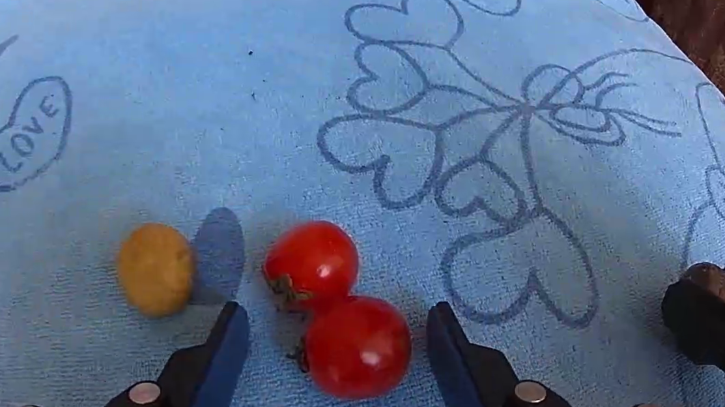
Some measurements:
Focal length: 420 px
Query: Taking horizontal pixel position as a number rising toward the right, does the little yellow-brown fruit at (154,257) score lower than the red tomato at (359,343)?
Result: Yes
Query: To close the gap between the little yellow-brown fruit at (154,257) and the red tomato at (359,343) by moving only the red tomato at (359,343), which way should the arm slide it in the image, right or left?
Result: Left
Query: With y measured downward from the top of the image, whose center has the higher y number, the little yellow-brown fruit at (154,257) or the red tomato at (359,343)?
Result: The red tomato
